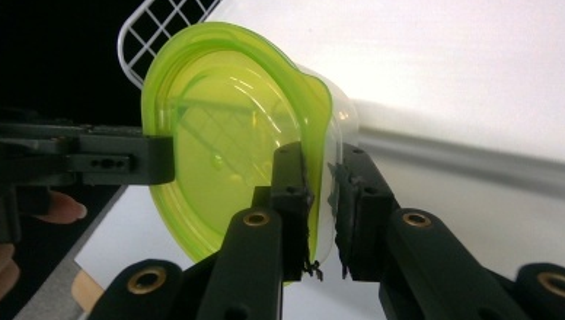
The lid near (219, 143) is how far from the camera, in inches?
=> It's roughly 6.5 inches from the lens.
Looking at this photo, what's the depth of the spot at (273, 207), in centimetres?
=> About 7.8 centimetres from the camera.
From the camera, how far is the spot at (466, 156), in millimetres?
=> 329 millimetres, roughly.
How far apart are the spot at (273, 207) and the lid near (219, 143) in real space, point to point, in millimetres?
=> Just about 94 millimetres.
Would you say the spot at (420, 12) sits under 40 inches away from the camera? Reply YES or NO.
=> YES
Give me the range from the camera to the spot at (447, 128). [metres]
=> 0.354 metres, roughly.
